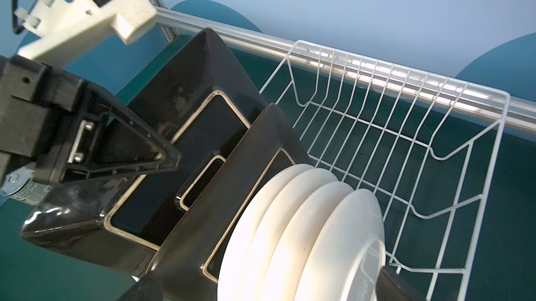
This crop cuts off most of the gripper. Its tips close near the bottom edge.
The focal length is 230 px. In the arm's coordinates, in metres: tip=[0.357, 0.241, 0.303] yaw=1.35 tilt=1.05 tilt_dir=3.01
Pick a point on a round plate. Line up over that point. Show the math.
Round plate: pixel (256, 208)
Going straight down, the gripper lands at: (284, 292)
Gap right in the picture ≈ -0.023 m
Gap up in the picture ≈ 0.067 m
Picture right, in the arm's axes = (cos(yaw), sin(yaw)) = (cos(1.35), sin(1.35)) = (0.219, 0.976)
Picture up, in the arm's axes = (-sin(yaw), cos(yaw)) = (-0.976, 0.219)
Move = gap right × picture right + gap up × picture up = -0.023 × (0.219, 0.976) + 0.067 × (-0.976, 0.219) = (-0.070, -0.008) m
Target = tip + move = (0.357, 0.241) + (-0.070, -0.008) = (0.287, 0.233) m
Length of the move = √((-0.070)² + (-0.008)²) = 0.070 m
Lined up before the move (within 0.02 m)? 0.070 ≥ 0.02, so no
